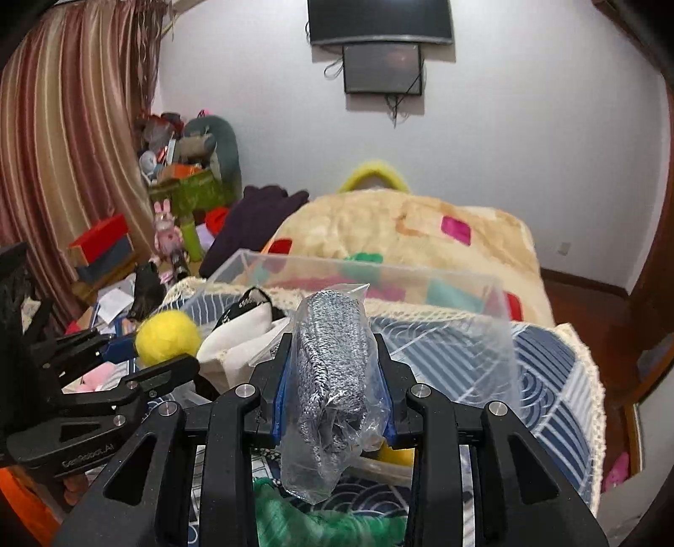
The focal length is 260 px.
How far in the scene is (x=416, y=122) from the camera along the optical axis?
1110mm

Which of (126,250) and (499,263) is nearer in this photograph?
(499,263)

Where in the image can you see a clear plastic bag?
(332, 370)

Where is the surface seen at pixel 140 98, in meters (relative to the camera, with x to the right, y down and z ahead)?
(-1.378, -1.322, 1.168)

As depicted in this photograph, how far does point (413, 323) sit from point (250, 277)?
0.18 metres

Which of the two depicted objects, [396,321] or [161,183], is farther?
[161,183]

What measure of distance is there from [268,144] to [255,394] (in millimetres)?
1657

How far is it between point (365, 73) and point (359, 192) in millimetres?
787

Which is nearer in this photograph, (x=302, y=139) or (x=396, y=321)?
(x=396, y=321)

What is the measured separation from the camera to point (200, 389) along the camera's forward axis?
0.16 metres

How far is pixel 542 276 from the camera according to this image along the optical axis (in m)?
1.28

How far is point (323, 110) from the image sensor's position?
1.22m

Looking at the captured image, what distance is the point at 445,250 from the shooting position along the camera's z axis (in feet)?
1.73

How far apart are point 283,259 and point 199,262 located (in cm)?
83.7

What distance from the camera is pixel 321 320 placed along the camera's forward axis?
0.10 metres

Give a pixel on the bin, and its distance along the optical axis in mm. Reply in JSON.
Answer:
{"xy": [501, 295], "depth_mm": 165}

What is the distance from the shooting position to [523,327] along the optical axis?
0.20 metres

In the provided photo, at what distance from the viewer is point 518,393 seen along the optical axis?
0.340ft

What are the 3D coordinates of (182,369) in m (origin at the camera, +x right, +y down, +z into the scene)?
(-0.086, 0.053, 0.128)
